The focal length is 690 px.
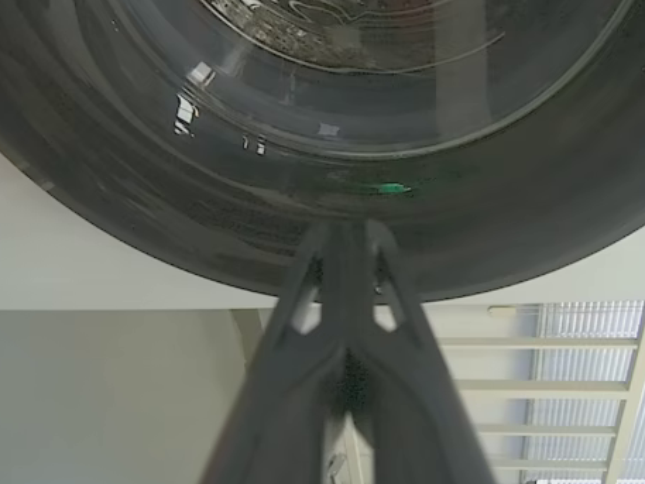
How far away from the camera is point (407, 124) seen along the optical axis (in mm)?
398

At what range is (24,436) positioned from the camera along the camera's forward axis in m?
0.854

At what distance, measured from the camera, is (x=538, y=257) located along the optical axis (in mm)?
404

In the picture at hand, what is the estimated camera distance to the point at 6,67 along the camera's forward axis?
1.166ft

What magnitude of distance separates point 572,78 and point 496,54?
0.143 ft

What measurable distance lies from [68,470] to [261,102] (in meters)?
0.740

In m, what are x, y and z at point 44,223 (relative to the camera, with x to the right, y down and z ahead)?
(-0.190, -0.013, 0.485)

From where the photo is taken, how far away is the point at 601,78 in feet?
1.150

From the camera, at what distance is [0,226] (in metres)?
0.491

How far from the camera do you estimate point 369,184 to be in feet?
1.330

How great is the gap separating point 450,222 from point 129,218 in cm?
19.1

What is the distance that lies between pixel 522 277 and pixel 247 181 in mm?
173

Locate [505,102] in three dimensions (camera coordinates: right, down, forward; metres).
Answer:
(0.105, -0.078, 0.376)

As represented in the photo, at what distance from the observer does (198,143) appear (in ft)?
1.299

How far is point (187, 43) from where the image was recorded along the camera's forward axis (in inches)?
15.41

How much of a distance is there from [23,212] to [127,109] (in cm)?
14.8

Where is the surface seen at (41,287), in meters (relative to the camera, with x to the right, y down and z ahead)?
(-0.208, 0.033, 0.531)

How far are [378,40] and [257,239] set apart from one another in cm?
13.9
